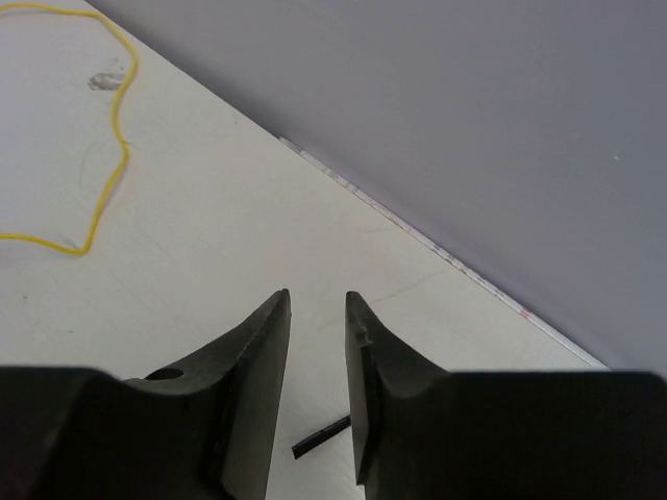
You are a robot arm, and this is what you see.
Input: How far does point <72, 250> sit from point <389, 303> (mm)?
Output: 208 millimetres
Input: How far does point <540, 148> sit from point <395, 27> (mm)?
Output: 96 millimetres
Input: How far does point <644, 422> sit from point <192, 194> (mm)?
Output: 293 millimetres
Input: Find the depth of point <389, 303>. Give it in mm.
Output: 268 millimetres
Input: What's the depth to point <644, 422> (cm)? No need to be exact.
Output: 3 centimetres
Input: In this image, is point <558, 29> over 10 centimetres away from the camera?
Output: yes
